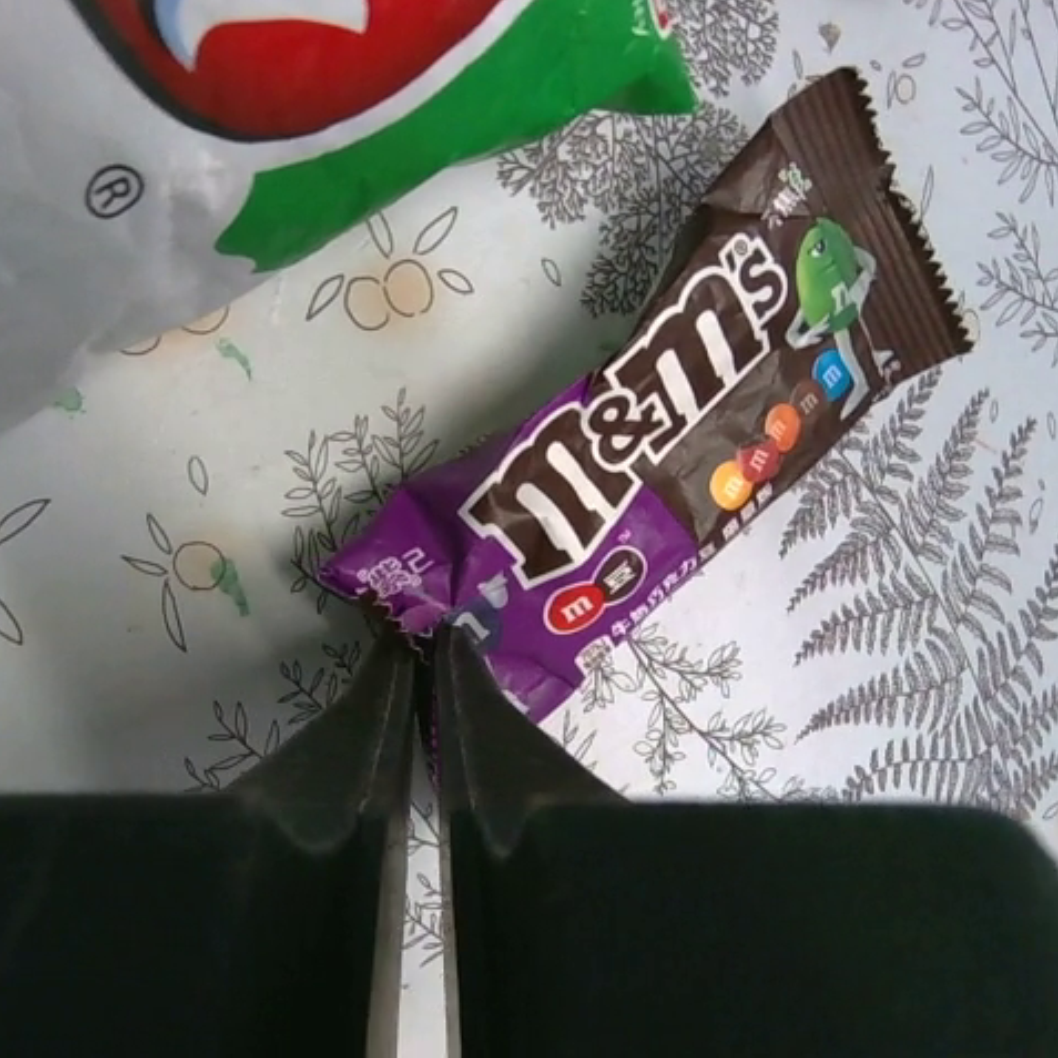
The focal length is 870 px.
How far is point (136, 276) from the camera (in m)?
0.087
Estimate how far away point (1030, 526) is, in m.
0.221
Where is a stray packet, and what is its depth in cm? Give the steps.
Pixel: (799, 302)
Endpoints: (470, 630), (902, 200)
Size in the image = √((902 - 470)² + (630 - 200)²) = 610 px
True size ≈ 10.3 cm
Depth = focal length × true size / size in the image = 870 × 10.3 / 610 = 14.7 cm
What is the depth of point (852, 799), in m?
0.207
